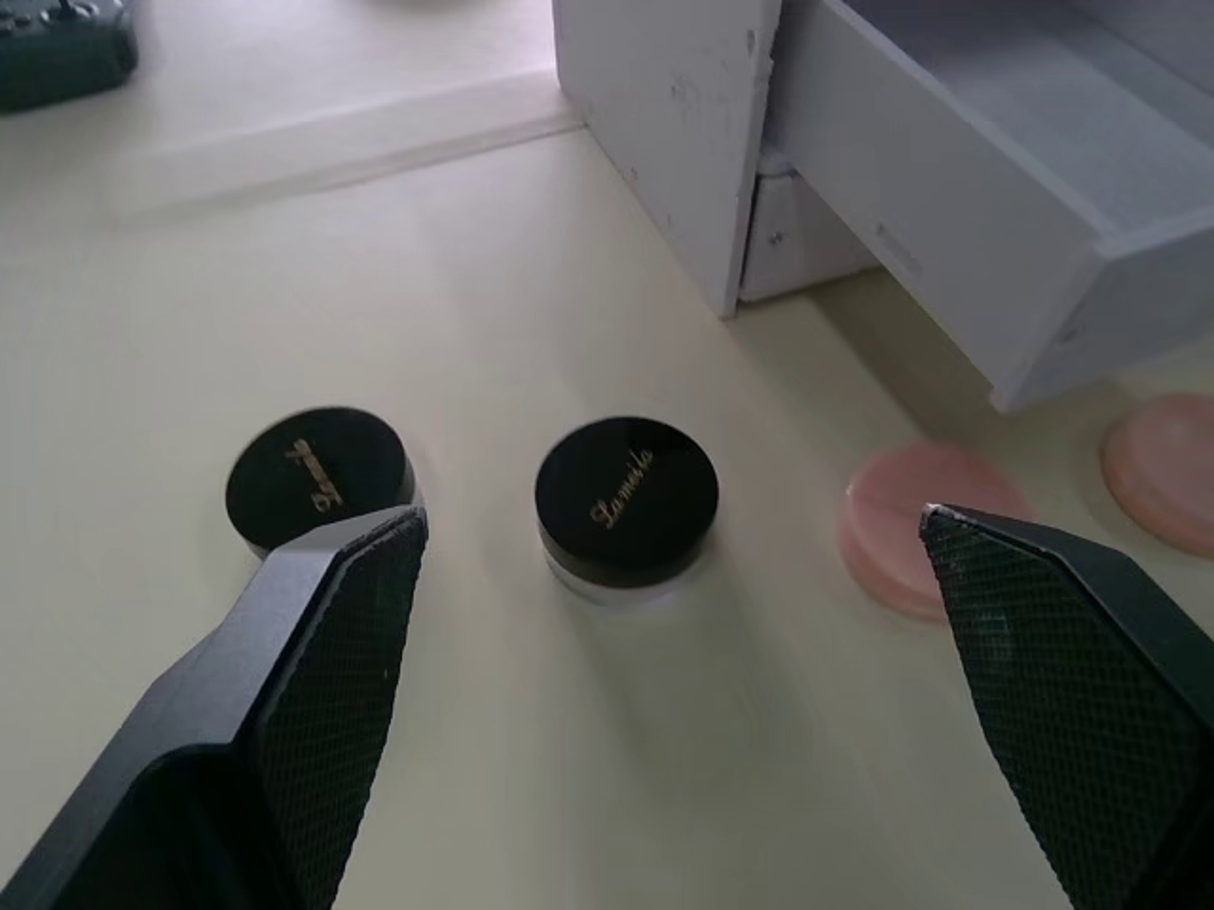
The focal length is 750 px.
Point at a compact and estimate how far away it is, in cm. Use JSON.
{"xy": [327, 465], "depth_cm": 21.3}
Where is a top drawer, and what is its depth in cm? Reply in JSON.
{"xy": [1013, 150], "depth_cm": 15.6}
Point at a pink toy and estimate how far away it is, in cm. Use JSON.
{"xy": [917, 474], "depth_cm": 22.9}
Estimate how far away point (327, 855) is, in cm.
6.7
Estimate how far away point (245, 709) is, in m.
0.058
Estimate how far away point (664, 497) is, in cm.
20.8
